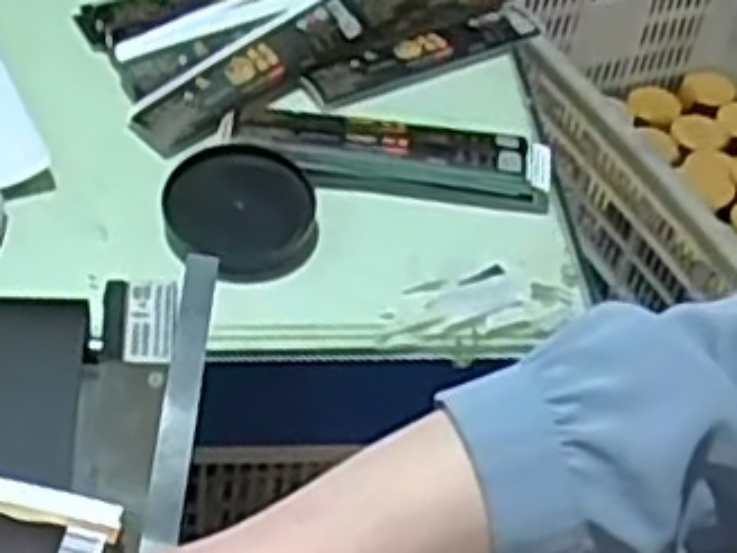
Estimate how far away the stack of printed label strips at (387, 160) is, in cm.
81.4
